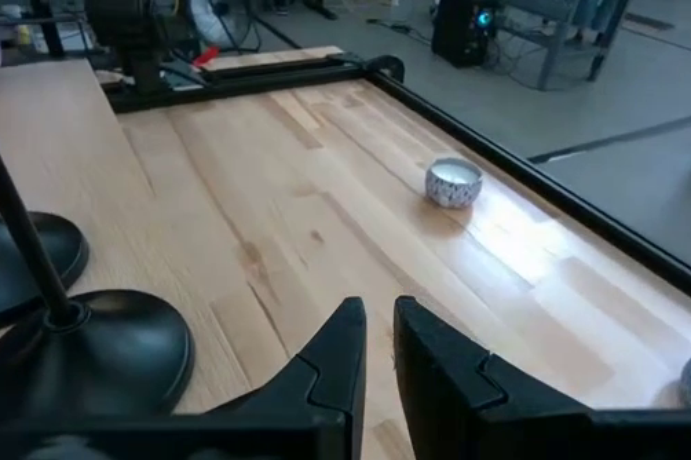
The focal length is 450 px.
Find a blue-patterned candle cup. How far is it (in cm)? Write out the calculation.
Location: (453, 178)
Endpoints: (426, 183), (482, 183)
Span in the image = 482 - 426 = 56 px
Actual span ≈ 6.1 cm
Distance from the camera = focal length * actual span / span in the image = 450 * 6.1 / 56 = 49.0 cm
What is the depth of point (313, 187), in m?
0.520
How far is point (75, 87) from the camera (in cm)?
34.3
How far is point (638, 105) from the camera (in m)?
3.063
